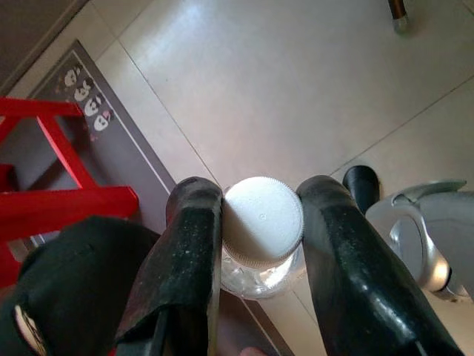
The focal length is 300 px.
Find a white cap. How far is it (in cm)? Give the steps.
Position in the image: (262, 222)
Opposite edges: (262, 177), (262, 267)
Size in pixels = 267 - 177 = 90 px
Actual size ~ 2.7 cm
Depth = focal length * actual size / size in pixels = 300 * 2.7 / 90 = 9.0 cm
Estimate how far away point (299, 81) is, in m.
0.64
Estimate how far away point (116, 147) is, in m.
0.79
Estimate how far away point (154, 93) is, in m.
0.75
